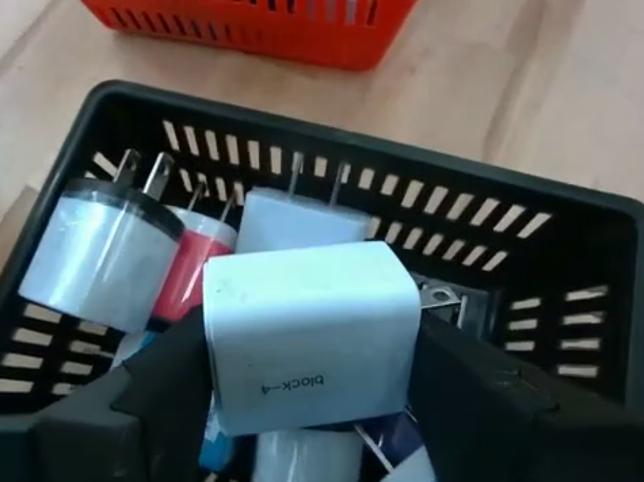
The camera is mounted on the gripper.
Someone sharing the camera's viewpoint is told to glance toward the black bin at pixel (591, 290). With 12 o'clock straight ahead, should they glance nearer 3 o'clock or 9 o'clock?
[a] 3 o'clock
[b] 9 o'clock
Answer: [a] 3 o'clock
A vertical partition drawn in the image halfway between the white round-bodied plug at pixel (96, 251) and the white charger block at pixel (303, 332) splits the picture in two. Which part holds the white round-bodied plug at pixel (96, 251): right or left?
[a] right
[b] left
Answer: [b] left
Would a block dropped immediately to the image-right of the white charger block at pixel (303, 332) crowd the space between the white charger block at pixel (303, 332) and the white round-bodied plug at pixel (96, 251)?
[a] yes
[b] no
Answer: [b] no
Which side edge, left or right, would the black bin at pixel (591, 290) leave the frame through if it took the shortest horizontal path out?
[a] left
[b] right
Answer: [b] right
